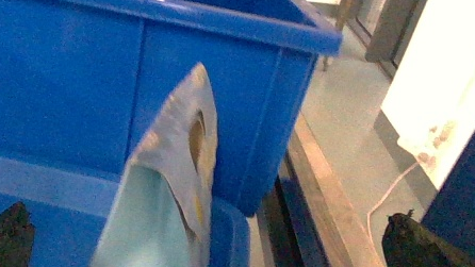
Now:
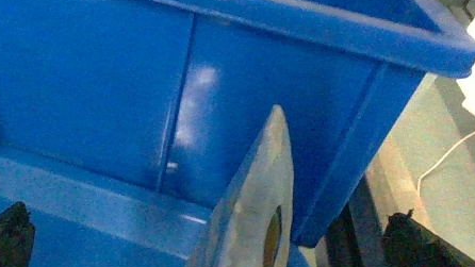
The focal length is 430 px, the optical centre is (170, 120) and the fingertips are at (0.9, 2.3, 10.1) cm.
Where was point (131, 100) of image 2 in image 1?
[98, 96]
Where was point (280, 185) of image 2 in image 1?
[202, 101]
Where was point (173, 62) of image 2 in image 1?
[130, 61]
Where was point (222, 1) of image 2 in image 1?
[163, 9]
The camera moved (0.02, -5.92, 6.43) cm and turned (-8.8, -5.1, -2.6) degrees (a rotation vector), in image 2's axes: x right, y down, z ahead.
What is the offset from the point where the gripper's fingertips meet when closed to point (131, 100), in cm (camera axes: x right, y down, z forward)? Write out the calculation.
Match in image 1: (98, 96)
Lens distortion: small
Without the rotation = (98, 96) rotated by (8.8, 5.1, 2.6) degrees = (139, 27)
Parallax in y = 27 − 100 = -73 px
Pixels from centre = 27 − 120 = -93 px
Depth = (focal length × move down − pixels from centre × move ahead) ÷ parallax = (430 × (-5.92) − (-93) × 6.43) ÷ (-73) = (-2545.6 − (-597.99)) ÷ (-73) = -1947.61 ÷ (-73) = 26.7 cm
Right of the camera = (x − centre x) × depth ÷ focal length = (131 − 170) × 26.7 ÷ 430 = -2.4 cm
Down from the camera = (y − centre y) × depth ÷ focal length = (100 − 120) × 26.7 ÷ 430 = -1.2 cm
Offset = (right, down, depth) − fingertips = (-2.4, -1.2, 26.7) − (0.9, 2.3, 10.1) = (-3.3, -3.5, 16.6) cm
Between the fingers? no
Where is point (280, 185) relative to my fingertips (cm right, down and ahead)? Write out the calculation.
Match in image 1: (202, 101)
Lens distortion: small
Without the rotation = (202, 101) rotated by (8.8, 5.1, 2.6) degrees = (244, 36)
Parallax in y = 36 − 185 = -149 px
Pixels from centre = 36 − 120 = -84 px
Depth = (focal length × move down − pixels from centre × move ahead) ÷ parallax = (430 × (-5.92) − (-84) × 6.43) ÷ (-149) = (-2545.6 − (-540.12)) ÷ (-149) = -2005.48 ÷ (-149) = 13.5 cm
Right of the camera = (x − centre x) × depth ÷ focal length = (280 − 170) × 13.5 ÷ 430 = 3.5 cm
Down from the camera = (y − centre y) × depth ÷ focal length = (185 − 120) × 13.5 ÷ 430 = 2.0 cm
Offset = (right, down, depth) − fingertips = (3.5, 2.0, 13.5) − (0.9, 2.3, 10.1) = (2.6, -0.3, 3.4) cm
Between the fingers? no
